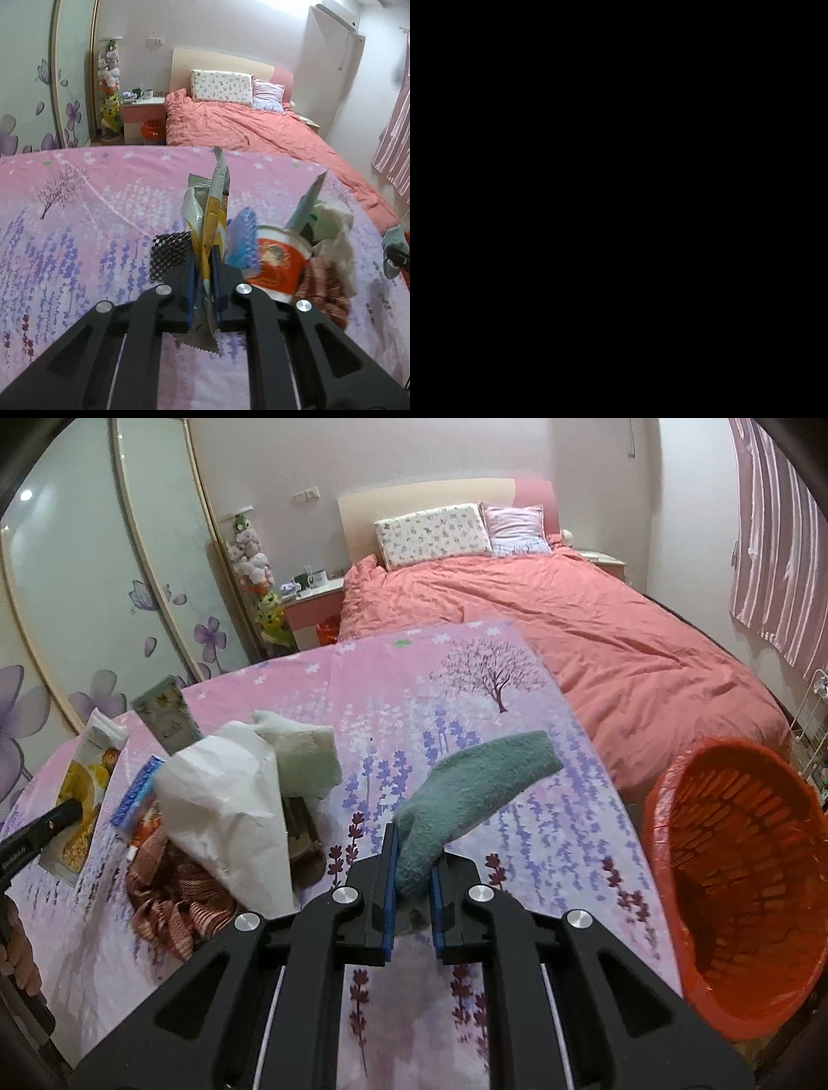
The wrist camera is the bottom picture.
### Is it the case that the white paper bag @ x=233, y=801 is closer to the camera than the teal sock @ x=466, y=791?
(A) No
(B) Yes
(A) No

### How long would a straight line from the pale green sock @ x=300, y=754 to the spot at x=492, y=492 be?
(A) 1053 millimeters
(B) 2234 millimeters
(B) 2234 millimeters

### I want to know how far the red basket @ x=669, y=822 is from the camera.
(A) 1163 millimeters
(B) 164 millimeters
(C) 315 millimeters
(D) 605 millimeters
(B) 164 millimeters

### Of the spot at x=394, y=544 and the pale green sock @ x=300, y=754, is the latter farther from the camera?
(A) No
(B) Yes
(A) No

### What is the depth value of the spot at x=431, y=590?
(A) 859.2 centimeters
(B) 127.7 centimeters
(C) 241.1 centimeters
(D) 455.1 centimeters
(B) 127.7 centimeters

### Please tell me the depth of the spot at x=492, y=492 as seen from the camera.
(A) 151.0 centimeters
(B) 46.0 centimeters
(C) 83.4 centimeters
(A) 151.0 centimeters

